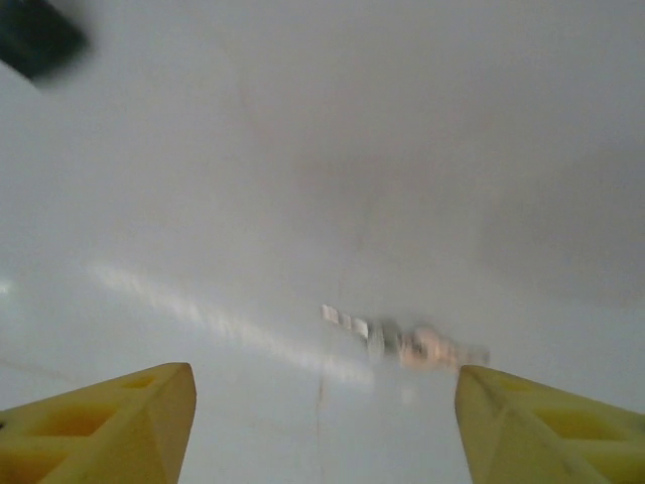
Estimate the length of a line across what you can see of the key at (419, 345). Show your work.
Physical size: about 6.7 cm
Edges: (352, 332), (489, 360)
Size in the image = sqrt((489 - 352)^2 + (360 - 332)^2) = 140 px
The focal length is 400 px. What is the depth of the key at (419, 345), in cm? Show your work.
Distance = focal length * physical size / size in the image = 400 * 6.7 / 140 = 19.1 cm
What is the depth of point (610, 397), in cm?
18.7
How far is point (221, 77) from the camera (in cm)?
17.4
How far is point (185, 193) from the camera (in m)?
0.18
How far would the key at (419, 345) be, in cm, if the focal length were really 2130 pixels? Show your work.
Distance = focal length * physical size / size in the image = 2130 * 6.7 / 140 = 101.9 cm
